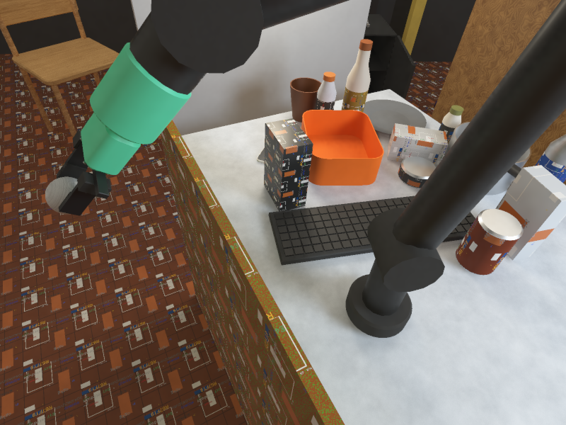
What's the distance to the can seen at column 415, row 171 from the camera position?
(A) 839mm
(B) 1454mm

A

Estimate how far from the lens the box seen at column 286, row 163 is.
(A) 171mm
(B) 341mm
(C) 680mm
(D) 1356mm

C

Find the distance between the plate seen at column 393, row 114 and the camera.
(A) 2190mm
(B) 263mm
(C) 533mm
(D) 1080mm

D

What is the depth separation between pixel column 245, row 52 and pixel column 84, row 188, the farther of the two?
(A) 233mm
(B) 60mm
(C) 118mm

B

